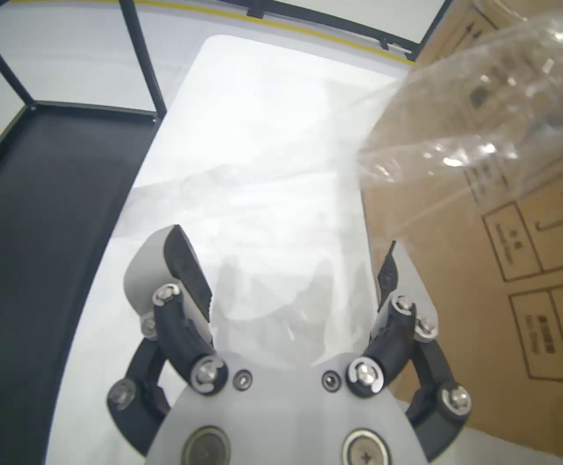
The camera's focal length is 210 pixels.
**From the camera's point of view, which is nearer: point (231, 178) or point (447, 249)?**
Point (447, 249).

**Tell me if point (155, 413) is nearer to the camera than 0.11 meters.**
Yes.

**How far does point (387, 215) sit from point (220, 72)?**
0.279 meters.

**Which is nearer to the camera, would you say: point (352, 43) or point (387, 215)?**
Point (387, 215).

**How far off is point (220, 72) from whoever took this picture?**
0.270 meters.

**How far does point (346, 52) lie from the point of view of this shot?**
1.637 meters.

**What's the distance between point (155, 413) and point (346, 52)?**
2.248 meters.

